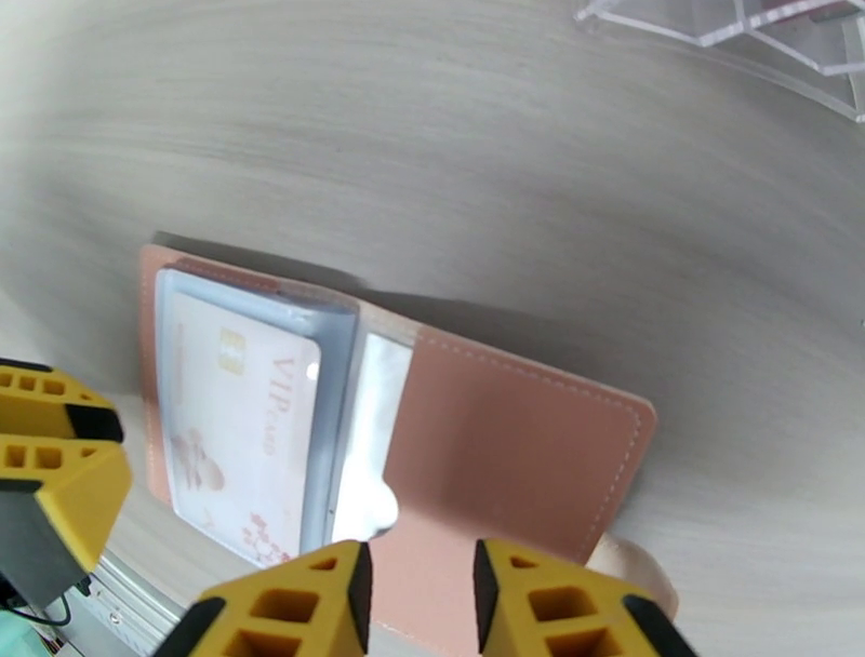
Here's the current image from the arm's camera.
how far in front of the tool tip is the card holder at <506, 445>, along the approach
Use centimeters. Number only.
2.4

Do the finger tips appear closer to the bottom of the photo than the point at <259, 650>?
no

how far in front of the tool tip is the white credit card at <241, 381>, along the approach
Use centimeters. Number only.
4.1

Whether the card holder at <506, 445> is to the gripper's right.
yes

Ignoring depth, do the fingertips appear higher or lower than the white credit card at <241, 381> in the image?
lower

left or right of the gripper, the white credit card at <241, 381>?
left

